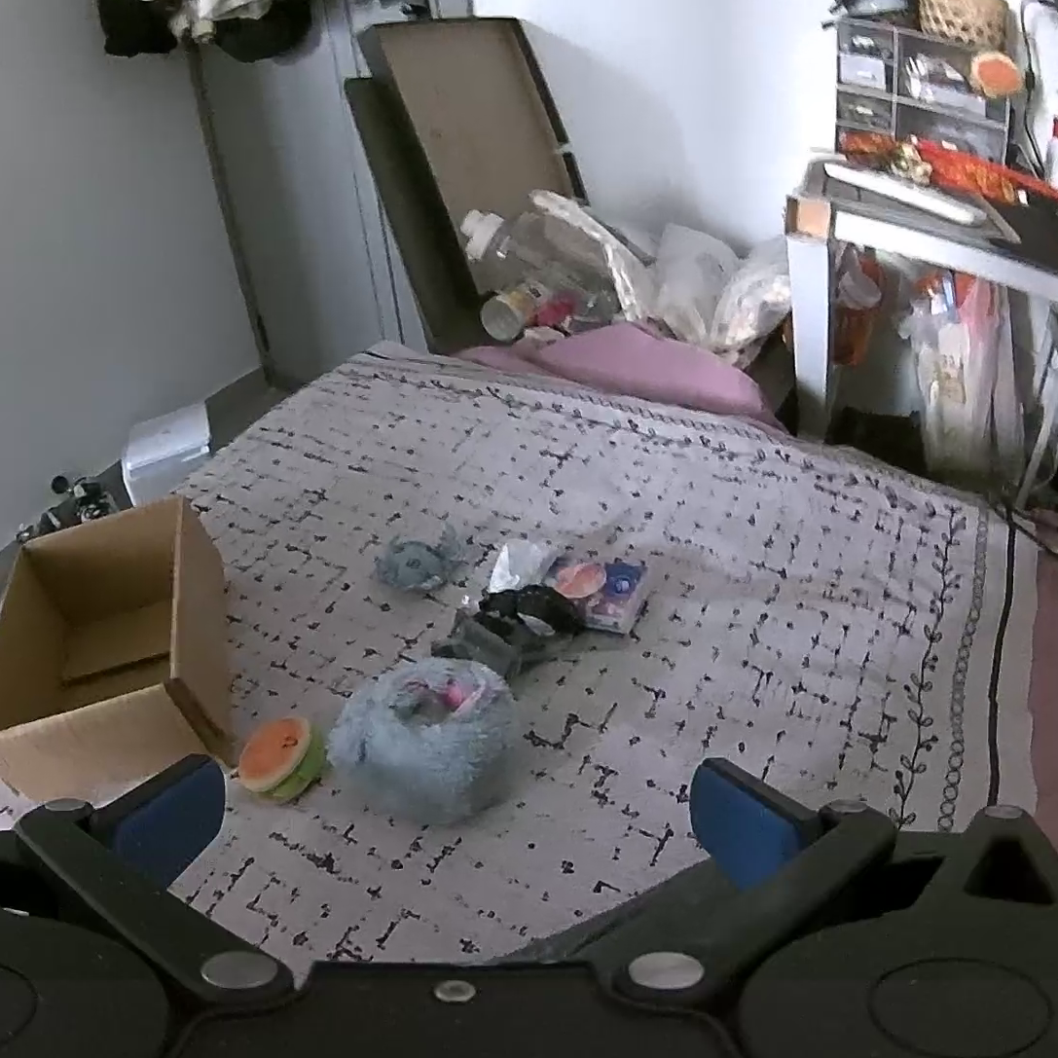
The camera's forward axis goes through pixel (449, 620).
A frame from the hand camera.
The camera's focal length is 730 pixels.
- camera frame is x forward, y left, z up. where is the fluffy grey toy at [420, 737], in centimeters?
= (36.0, 1.7, -7.6)
